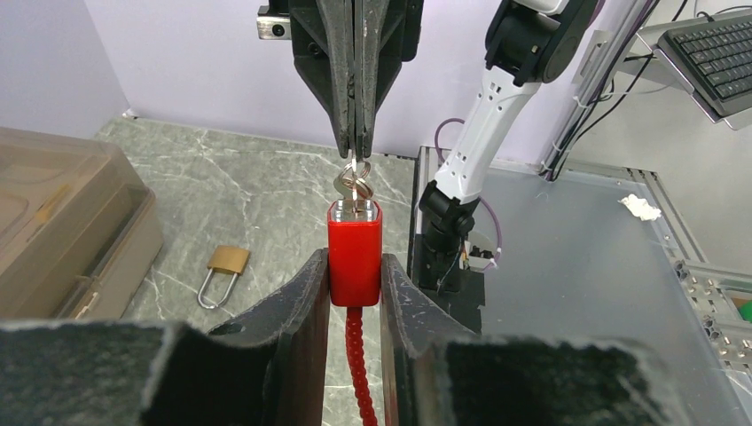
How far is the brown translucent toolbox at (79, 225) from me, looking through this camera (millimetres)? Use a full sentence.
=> The distance from the camera to the brown translucent toolbox at (79, 225) is 471 mm.
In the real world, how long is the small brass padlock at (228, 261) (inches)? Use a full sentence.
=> Physically, the small brass padlock at (228, 261) is about 4.3 in in length.
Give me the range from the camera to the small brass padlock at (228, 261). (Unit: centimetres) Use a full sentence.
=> Along the camera's viewing axis, the small brass padlock at (228, 261) is 63.1 cm out.
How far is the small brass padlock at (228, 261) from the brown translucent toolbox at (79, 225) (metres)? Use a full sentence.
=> Going straight from the small brass padlock at (228, 261) to the brown translucent toolbox at (79, 225) covers 0.213 m.
